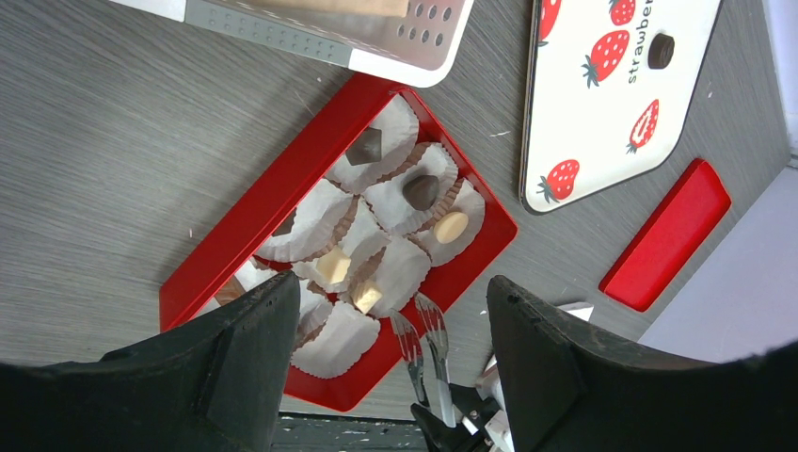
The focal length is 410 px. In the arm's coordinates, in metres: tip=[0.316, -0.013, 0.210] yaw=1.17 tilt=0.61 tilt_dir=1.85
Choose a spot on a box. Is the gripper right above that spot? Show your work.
Box: pixel (259, 212)
Spot straight below the gripper: (268, 141)
Offset right in the picture: about -0.019 m
Offset up in the picture: about -0.039 m
Picture right, in the arm's axes = (cos(yaw), sin(yaw)) = (cos(1.17), sin(1.17)) = (0.390, 0.921)
Picture up, in the arm's axes = (-sin(yaw), cos(yaw)) = (-0.921, 0.390)
Move = offset right * picture right + offset up * picture up = -0.019 * (0.390, 0.921) + (-0.039) * (-0.921, 0.390) = (0.029, -0.033) m
Goal = tip + move = (0.316, -0.013) + (0.029, -0.033) = (0.345, -0.046) m
Distance to move = sqrt(0.029^2 + (-0.033)^2) = 0.044 m
Lined up (within 0.02 m)? 0.044 >= 0.02, so no
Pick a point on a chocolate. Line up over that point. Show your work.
Chocolate: pixel (420, 190)
Spot straight below the gripper: (268, 141)
Offset right in the picture: about 0.121 m
Offset up in the picture: about -0.057 m
Picture right, in the arm's axes = (cos(yaw), sin(yaw)) = (cos(1.17), sin(1.17)) = (0.390, 0.921)
Picture up, in the arm's axes = (-sin(yaw), cos(yaw)) = (-0.921, 0.390)
Move = offset right * picture right + offset up * picture up = 0.121 * (0.390, 0.921) + (-0.057) * (-0.921, 0.390) = (0.100, 0.089) m
Goal = tip + move = (0.316, -0.013) + (0.100, 0.089) = (0.416, 0.076) m
Distance to move = sqrt(0.100^2 + 0.089^2) = 0.134 m
Lined up before moving (within 0.02 m)? 0.134 >= 0.02, so no
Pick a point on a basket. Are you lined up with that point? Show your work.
Basket: pixel (317, 38)
Spot straight below the gripper: (268, 141)
Offset right in the picture: about 0.016 m
Offset up in the picture: about 0.073 m
Picture right, in the arm's axes = (cos(yaw), sin(yaw)) = (cos(1.17), sin(1.17)) = (0.390, 0.921)
Picture up, in the arm's axes = (-sin(yaw), cos(yaw)) = (-0.921, 0.390)
Move = offset right * picture right + offset up * picture up = 0.016 * (0.390, 0.921) + 0.073 * (-0.921, 0.390) = (-0.061, 0.043) m
Goal = tip + move = (0.316, -0.013) + (-0.061, 0.043) = (0.255, 0.030) m
Distance to move = sqrt((-0.061)^2 + 0.043^2) = 0.075 m
Lined up (within 0.02 m)? 0.075 >= 0.02, so no
